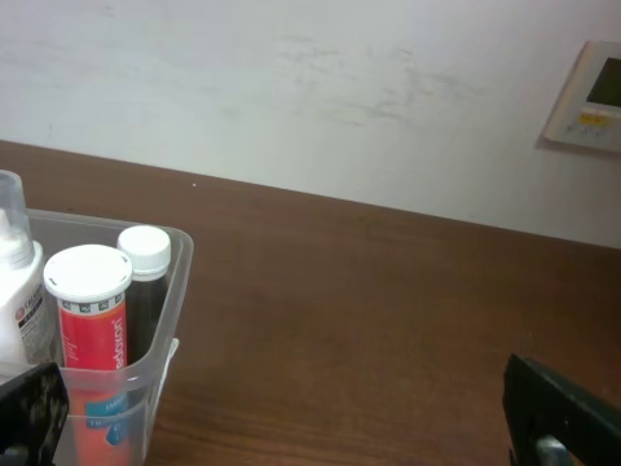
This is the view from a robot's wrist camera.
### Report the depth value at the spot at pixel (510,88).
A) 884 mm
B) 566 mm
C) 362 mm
B)

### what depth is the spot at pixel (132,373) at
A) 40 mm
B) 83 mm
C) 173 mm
C)

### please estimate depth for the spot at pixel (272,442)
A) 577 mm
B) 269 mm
B)

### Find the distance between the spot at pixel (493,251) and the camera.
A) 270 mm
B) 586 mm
B)

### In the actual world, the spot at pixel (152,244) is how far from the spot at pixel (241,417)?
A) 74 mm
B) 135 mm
B)

